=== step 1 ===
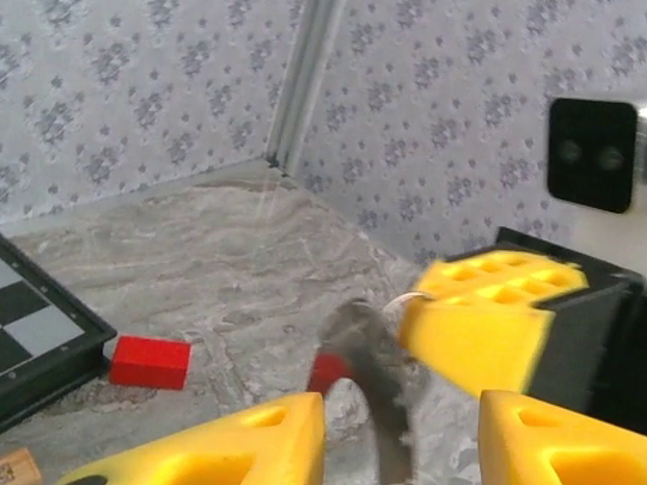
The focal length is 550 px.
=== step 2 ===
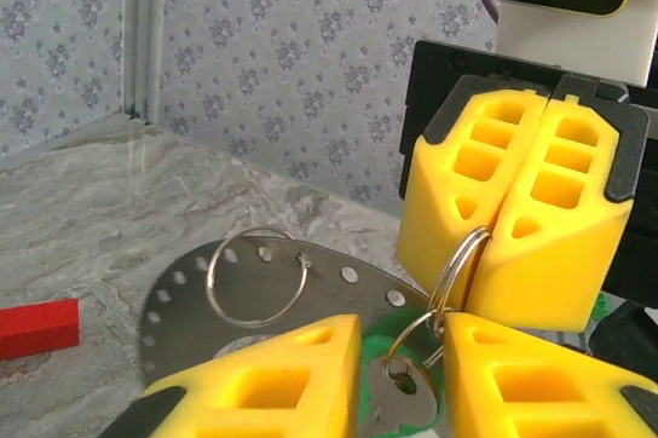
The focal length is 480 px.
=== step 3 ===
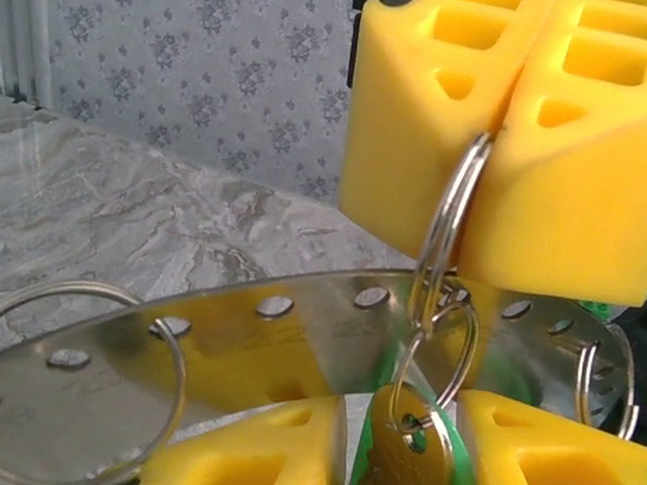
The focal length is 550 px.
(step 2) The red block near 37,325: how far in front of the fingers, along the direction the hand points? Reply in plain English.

8.6 inches forward.

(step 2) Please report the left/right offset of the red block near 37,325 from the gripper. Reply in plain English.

For the red block near 37,325: 11.7 inches to the left.

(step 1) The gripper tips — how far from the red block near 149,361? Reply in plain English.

About 16.9 inches from the red block near 149,361.

